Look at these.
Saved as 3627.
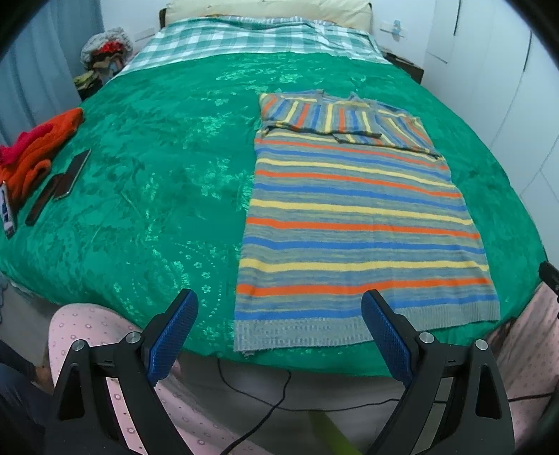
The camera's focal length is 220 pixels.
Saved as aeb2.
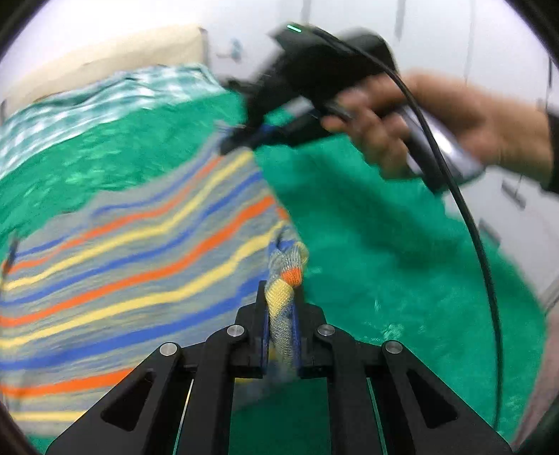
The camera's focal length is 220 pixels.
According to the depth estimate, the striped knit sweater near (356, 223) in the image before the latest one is 26 centimeters from the camera.
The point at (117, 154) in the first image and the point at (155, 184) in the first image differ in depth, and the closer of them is the point at (155, 184) in the first image.
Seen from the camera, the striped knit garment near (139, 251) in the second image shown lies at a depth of 17 centimeters.
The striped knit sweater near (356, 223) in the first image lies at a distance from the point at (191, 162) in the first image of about 26 centimeters.
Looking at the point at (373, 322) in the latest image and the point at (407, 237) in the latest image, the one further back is the point at (407, 237) in the latest image.
